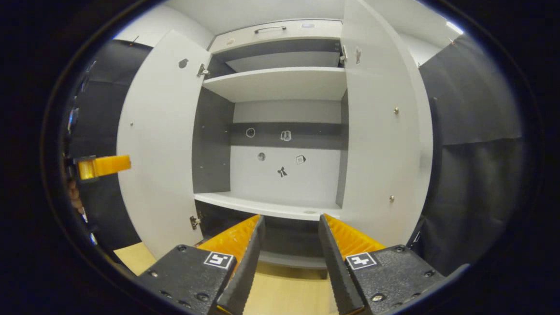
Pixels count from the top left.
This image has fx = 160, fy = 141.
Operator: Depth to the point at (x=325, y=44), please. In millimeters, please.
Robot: 362 mm
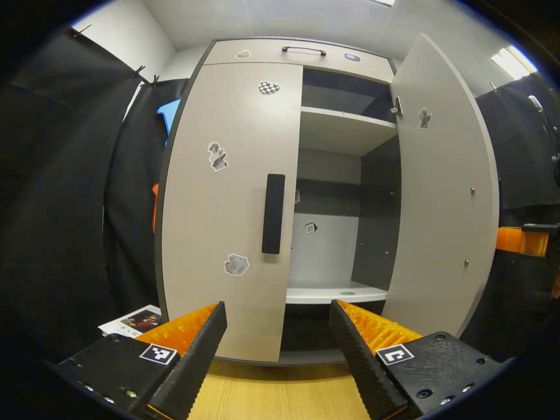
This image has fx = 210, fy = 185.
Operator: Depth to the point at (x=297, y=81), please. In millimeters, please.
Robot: 379 mm
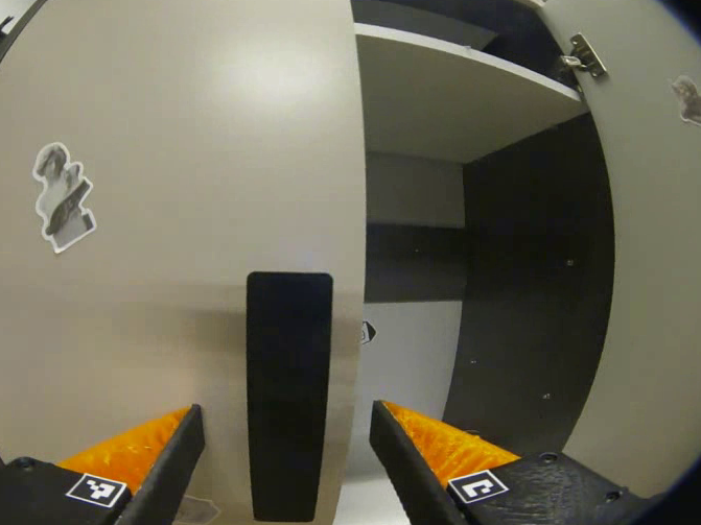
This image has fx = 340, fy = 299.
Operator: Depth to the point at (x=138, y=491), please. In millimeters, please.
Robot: 60 mm
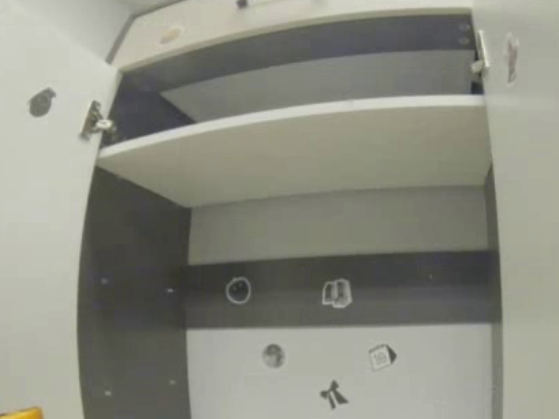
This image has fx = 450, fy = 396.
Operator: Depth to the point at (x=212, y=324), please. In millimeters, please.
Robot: 682 mm
